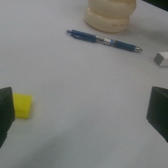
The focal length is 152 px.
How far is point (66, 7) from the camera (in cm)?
39.4
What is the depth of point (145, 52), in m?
0.289
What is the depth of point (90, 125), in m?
0.158
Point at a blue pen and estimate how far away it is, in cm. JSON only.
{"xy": [103, 39], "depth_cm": 28.1}
